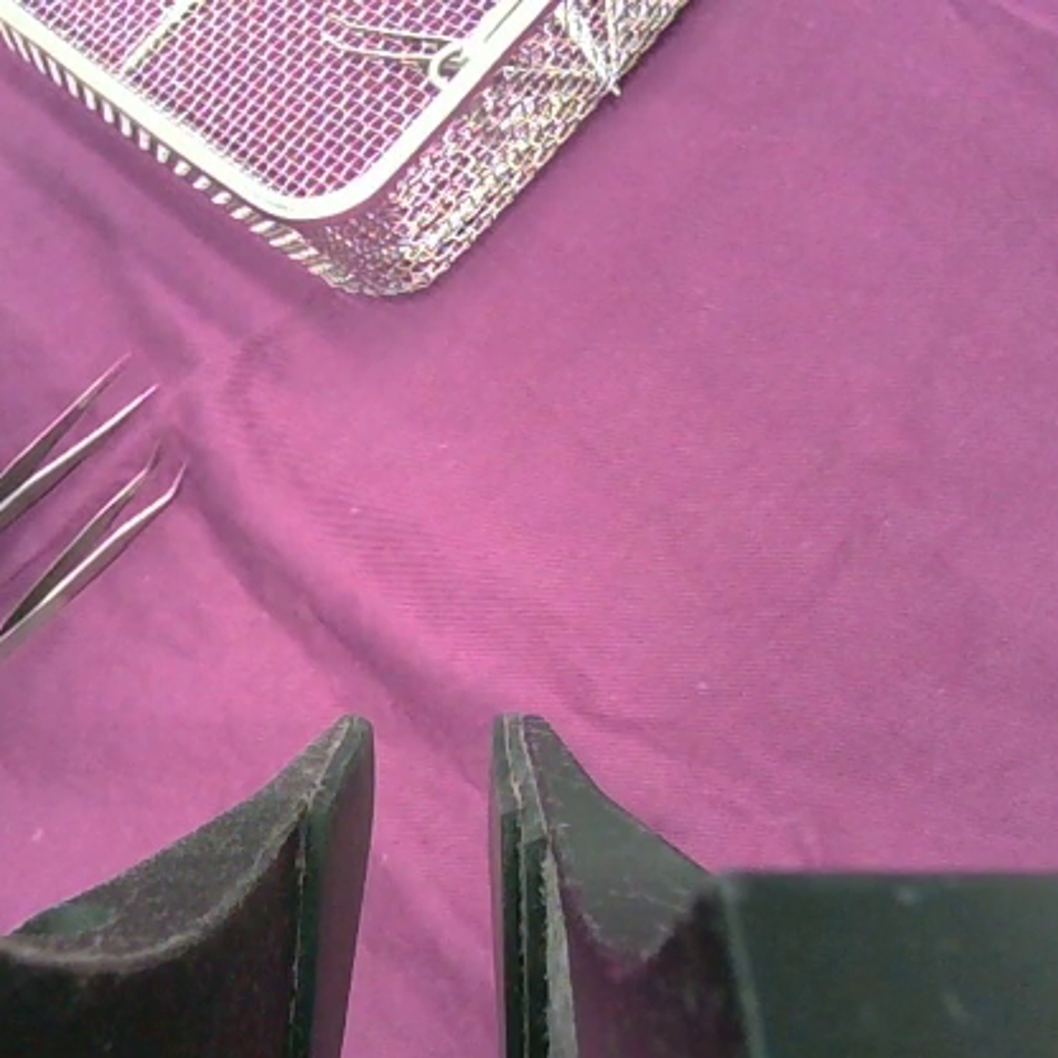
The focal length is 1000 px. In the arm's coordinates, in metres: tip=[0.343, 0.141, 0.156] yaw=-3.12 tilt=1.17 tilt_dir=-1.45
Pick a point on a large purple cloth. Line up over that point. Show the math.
Large purple cloth: at (827, 459)
Spot straight below the gripper: (554, 812)
Error right in the image ≈ 0.081 m
Error up in the image ≈ 0.097 m
Image right, in the arm's axes = (cos(yaw), sin(yaw)) = (cos(-3.12), sin(-3.12)) = (-1.000, -0.022)
Image up, in the arm's axes = (-sin(yaw), cos(yaw)) = (0.022, -1.000)
Move = error right * image right + error up * image up = 0.081 * (-1.000, -0.022) + 0.097 * (0.022, -1.000) = (-0.079, -0.099) m
Goal = tip + move = (0.343, 0.141) + (-0.079, -0.099) = (0.264, 0.042) m
Length of the move = sqrt((-0.079)^2 + (-0.099)^2) = 0.127 m
Lined up before the move (within 0.02 m)? 0.127 >= 0.02, so no
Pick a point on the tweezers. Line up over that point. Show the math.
Tweezers: at (36, 471)
Spot straight below the gripper: (554, 812)
Error right in the image ≈ -0.175 m
Error up in the image ≈ 0.119 m
Image right, in the arm's axes = (cos(yaw), sin(yaw)) = (cos(-3.12), sin(-3.12)) = (-1.000, -0.022)
Image up, in the arm's axes = (-sin(yaw), cos(yaw)) = (0.022, -1.000)
Move = error right * image right + error up * image up = -0.175 * (-1.000, -0.022) + 0.119 * (0.022, -1.000) = (0.178, -0.115) m
Goal = tip + move = (0.343, 0.141) + (0.178, -0.115) = (0.521, 0.026) m
Length of the move = sqrt(0.178^2 + (-0.115)^2) = 0.212 m
Lined up before the move (within 0.02 m)? 0.212 >= 0.02, so no
